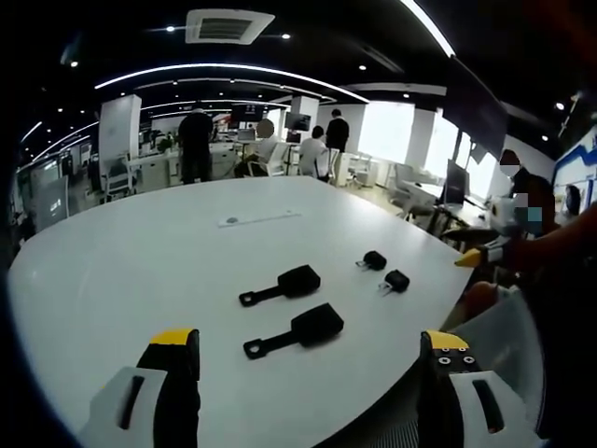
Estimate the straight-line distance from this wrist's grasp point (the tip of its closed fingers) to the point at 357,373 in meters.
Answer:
0.199

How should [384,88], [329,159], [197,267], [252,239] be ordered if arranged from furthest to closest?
[384,88] > [329,159] > [252,239] > [197,267]

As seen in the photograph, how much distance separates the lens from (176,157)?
2517mm

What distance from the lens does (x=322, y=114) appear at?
6223 millimetres

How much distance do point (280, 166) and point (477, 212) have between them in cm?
283.1

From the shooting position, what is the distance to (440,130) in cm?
353.5

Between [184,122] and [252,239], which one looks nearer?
[252,239]

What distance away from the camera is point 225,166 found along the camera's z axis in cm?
313.0

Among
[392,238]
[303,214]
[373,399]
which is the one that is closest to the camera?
[373,399]

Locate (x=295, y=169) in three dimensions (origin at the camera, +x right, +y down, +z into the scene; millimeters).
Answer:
(-236, -1293, 3585)

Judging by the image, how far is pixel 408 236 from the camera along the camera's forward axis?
68.8 cm

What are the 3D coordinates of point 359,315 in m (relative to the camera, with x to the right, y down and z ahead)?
(0.097, 0.146, 0.339)

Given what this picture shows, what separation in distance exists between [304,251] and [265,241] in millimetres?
112

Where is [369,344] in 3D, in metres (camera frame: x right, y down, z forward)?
(0.103, 0.178, 0.283)

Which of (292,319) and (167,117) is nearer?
(292,319)

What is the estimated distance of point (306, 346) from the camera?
0.894 feet

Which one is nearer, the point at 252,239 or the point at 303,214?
the point at 252,239

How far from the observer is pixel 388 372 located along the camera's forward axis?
0.235m

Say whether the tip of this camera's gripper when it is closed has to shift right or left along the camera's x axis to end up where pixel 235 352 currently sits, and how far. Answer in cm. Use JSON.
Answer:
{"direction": "left", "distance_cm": 11.0}

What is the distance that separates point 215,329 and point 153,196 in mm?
862

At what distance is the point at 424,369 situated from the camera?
2.65 inches

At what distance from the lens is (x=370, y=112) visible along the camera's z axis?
16.133 feet

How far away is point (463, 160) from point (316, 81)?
13.707ft

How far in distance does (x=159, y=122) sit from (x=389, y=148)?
23.252ft

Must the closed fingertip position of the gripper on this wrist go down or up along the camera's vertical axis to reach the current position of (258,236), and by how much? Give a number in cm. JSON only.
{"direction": "up", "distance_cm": 6.1}

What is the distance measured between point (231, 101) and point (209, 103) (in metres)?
0.770

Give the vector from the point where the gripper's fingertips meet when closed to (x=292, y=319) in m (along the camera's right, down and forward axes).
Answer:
(-0.028, 0.072, 0.179)
